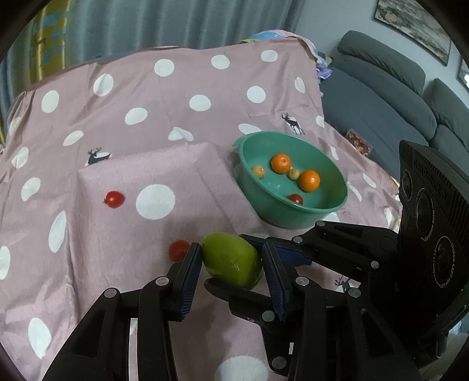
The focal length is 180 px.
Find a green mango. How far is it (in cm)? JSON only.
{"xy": [232, 259], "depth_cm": 10.9}
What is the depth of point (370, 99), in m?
0.573
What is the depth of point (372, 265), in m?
0.088
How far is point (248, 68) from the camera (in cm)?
53.0
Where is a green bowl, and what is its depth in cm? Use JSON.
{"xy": [267, 193], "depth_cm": 23.7}
